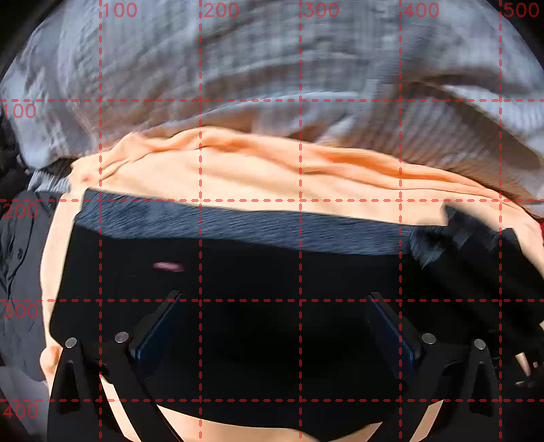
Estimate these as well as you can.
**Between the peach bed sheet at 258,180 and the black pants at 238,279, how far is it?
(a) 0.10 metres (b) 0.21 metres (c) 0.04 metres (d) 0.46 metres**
a

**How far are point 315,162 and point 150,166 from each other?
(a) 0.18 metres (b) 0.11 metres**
a

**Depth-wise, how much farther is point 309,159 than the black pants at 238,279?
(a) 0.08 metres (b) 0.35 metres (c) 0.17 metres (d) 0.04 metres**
d

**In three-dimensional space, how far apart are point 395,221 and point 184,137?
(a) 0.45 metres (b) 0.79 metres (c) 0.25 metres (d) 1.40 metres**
c

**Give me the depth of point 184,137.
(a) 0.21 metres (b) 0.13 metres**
a

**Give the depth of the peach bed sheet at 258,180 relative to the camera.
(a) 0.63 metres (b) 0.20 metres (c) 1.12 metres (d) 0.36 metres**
b

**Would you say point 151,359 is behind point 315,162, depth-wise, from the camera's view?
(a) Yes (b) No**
b

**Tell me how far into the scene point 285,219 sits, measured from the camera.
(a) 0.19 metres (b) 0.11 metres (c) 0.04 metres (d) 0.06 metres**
a

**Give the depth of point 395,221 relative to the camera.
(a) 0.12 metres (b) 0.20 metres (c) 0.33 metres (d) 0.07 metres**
b

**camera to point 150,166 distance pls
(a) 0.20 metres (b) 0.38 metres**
a

